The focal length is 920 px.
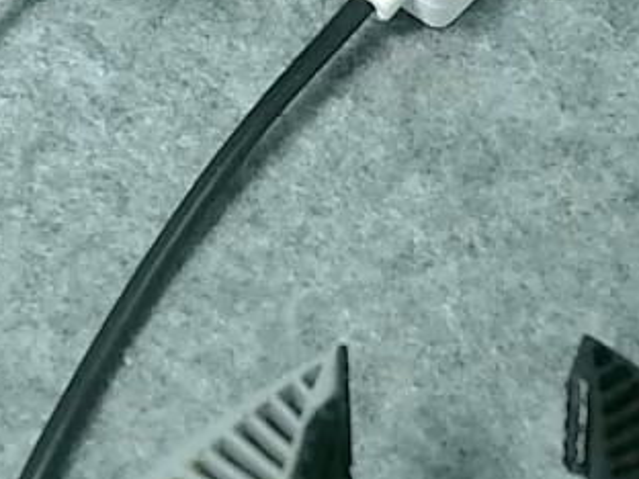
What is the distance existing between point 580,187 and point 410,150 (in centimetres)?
3.4

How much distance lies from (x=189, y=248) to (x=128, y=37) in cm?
4.7

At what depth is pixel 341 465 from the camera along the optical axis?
11.9cm

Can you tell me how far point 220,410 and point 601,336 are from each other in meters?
0.07

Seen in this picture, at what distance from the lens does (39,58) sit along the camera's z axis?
0.19 meters

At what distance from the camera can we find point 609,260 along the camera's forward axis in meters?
0.17

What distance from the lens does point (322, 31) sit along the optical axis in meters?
0.18

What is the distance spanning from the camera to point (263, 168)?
0.18 m

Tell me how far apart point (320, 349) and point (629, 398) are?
0.217 feet

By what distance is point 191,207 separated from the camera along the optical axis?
17.2cm

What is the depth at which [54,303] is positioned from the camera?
0.566 ft

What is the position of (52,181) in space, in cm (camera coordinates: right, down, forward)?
(-4.9, -1.1, 18.1)

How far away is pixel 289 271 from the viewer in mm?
173

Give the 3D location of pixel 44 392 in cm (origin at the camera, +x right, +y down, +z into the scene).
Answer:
(-4.7, 2.6, 16.7)

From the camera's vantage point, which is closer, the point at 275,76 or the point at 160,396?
the point at 160,396

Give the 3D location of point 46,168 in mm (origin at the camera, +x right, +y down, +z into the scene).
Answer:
(-51, -13, 182)

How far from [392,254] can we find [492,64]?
0.05 m

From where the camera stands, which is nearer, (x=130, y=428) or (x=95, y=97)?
(x=130, y=428)

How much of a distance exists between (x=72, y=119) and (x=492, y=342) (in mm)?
91

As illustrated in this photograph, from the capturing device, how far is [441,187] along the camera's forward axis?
17.7 cm
